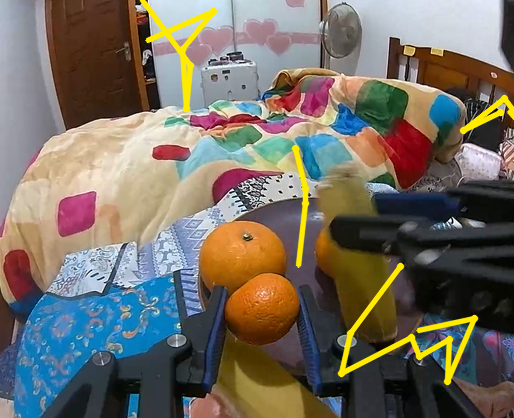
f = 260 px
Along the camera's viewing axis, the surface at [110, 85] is 1.922 m out.
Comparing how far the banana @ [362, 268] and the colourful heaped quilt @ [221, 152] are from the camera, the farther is the colourful heaped quilt.
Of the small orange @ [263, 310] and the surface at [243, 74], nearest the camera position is the small orange @ [263, 310].
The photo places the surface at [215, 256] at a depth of 0.173 m.
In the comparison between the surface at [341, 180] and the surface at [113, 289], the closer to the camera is the surface at [341, 180].
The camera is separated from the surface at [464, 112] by 0.461 m.
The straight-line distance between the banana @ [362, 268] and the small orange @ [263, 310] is 0.067 m.
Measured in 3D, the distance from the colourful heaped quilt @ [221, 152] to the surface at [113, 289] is 0.302 m.
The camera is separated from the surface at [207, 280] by 0.176 m.
